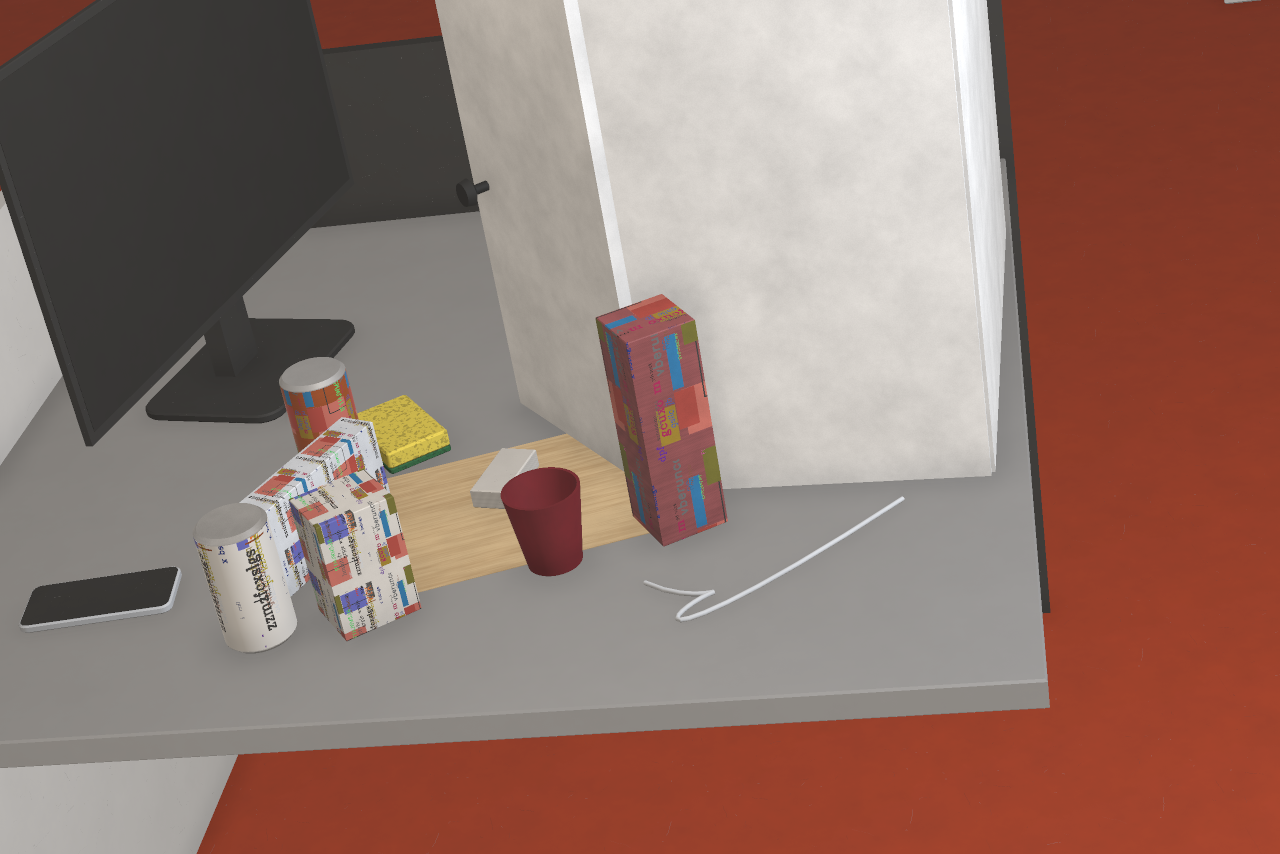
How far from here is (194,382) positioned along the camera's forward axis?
241.4 centimetres

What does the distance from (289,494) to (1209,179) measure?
2.493m

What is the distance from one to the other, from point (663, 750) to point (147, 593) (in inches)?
37.20

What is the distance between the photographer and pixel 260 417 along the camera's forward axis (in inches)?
91.36

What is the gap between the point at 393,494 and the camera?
2.150 m

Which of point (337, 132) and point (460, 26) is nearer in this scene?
point (460, 26)

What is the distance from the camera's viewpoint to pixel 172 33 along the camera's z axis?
7.402ft

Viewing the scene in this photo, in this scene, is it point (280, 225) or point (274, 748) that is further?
point (280, 225)

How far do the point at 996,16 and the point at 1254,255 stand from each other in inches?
54.05

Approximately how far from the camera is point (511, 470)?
211.2cm

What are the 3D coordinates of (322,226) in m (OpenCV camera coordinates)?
(-0.401, -0.253, 2.763)

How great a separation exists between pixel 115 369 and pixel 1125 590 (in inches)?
56.54

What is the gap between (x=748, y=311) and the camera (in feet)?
6.427

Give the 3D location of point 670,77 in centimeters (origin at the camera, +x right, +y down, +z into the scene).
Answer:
(2.6, -29.6, 185.6)

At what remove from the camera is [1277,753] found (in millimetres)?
2619

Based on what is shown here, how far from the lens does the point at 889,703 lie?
1.762m

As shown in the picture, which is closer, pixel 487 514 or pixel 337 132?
pixel 487 514

